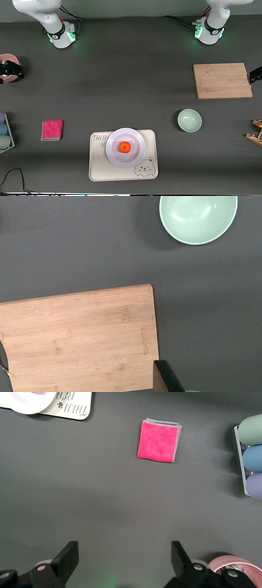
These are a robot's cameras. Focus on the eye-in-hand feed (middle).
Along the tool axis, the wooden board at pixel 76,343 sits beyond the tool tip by 40.8 centimetres.
